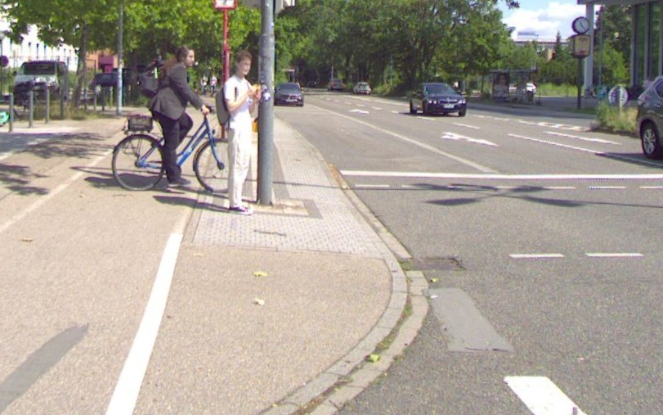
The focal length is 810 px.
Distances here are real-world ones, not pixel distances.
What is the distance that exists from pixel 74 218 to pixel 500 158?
10750mm

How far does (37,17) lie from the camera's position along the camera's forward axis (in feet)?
74.7

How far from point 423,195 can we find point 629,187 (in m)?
3.20

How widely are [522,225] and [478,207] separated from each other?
129cm

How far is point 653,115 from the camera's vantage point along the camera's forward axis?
1741 centimetres

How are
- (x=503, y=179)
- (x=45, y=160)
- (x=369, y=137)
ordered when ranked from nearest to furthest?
(x=45, y=160) → (x=503, y=179) → (x=369, y=137)

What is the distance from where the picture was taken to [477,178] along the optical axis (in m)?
13.4

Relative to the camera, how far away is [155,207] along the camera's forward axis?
9.03 meters

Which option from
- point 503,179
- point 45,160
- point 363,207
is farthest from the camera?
point 503,179

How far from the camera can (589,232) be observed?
29.4 ft

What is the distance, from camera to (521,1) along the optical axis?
80293 mm

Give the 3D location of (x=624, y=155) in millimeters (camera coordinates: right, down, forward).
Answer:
(5747, -1055, 17166)

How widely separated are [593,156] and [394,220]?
891cm

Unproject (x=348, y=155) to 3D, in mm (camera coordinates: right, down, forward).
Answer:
(302, -999, 16129)

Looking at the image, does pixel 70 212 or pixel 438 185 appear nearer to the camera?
pixel 70 212

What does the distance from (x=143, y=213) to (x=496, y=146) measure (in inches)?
485

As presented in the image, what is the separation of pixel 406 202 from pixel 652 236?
3.02 m

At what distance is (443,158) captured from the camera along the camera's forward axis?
1648 cm

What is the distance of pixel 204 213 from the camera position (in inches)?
353

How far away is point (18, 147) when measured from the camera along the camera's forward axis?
42.4 ft

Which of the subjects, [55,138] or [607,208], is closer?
[607,208]

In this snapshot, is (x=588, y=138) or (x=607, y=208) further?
(x=588, y=138)

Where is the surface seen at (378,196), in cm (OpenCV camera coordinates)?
(62, -17, 1139)
